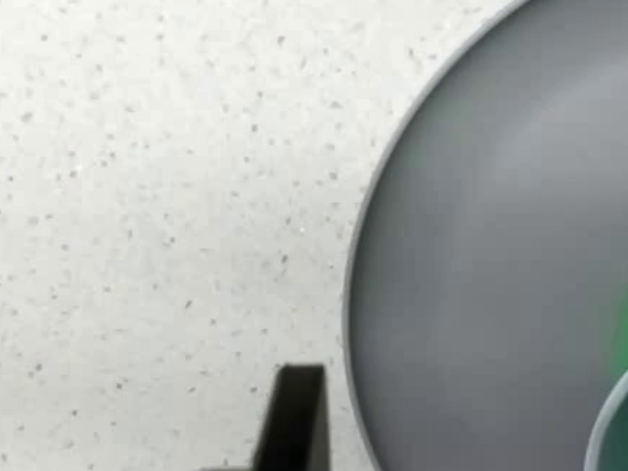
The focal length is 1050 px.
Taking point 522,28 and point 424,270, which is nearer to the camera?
point 522,28

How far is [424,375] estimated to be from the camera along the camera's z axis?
366mm

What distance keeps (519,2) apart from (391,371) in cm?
13.2

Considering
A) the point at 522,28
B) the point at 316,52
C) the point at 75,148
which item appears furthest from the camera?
the point at 75,148

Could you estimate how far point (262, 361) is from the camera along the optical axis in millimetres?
385

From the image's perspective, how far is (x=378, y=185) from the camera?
0.343 metres

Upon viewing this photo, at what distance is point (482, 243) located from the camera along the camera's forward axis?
35.4 cm

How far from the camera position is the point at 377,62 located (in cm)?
35.2

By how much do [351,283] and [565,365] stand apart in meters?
0.081

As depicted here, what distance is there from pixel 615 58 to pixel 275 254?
0.134 m

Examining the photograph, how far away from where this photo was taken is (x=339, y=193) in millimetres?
365

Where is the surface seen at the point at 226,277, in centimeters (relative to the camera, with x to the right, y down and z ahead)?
(-3.1, 1.5, 38.0)

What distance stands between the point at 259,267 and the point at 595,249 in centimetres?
11.8

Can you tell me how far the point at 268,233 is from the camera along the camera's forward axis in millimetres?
374

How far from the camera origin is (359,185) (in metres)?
0.363

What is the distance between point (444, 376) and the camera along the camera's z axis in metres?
0.366

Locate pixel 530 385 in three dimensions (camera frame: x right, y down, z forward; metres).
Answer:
(0.077, 0.053, 0.362)

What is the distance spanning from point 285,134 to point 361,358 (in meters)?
0.082

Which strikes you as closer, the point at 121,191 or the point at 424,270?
the point at 424,270

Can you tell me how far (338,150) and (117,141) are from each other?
0.257 feet

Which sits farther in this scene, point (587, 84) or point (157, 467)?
point (157, 467)

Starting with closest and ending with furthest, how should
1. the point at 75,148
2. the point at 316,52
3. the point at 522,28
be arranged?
the point at 522,28, the point at 316,52, the point at 75,148

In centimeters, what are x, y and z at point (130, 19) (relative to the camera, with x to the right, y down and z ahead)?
(-6.1, -7.3, 36.6)
